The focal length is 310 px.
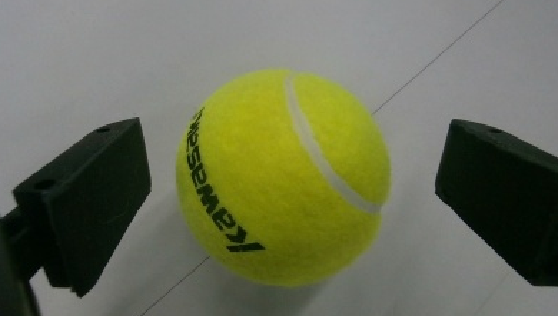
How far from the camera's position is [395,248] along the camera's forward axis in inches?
5.29

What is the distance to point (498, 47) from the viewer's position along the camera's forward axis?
169 mm

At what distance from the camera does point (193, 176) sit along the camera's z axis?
68 millimetres

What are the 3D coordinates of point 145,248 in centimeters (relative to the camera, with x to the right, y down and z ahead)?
(-5.2, 3.5, 11.9)

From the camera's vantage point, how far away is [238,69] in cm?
14.4

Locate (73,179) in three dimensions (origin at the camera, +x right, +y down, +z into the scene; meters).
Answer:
(-0.041, 0.004, 0.061)

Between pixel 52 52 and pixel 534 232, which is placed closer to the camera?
pixel 534 232

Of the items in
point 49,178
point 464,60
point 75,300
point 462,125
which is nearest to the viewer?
point 49,178

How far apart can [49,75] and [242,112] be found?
0.109 m

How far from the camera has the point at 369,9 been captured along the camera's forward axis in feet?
0.534

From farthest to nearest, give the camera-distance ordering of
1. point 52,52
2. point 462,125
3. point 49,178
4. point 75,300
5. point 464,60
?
1. point 464,60
2. point 52,52
3. point 75,300
4. point 462,125
5. point 49,178

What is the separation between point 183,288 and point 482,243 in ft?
0.431

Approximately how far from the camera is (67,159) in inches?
2.66

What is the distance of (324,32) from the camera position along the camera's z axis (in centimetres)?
15.5

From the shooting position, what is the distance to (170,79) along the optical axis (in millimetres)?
138

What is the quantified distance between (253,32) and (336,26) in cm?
4.2

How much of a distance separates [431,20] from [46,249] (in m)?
0.190

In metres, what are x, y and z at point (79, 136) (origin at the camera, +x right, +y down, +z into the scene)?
(-0.083, -0.009, 0.126)

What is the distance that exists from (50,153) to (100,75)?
3.9 cm

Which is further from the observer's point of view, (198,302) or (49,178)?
(198,302)

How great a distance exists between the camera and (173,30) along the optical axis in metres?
0.144

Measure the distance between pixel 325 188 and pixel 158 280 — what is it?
8.4 cm
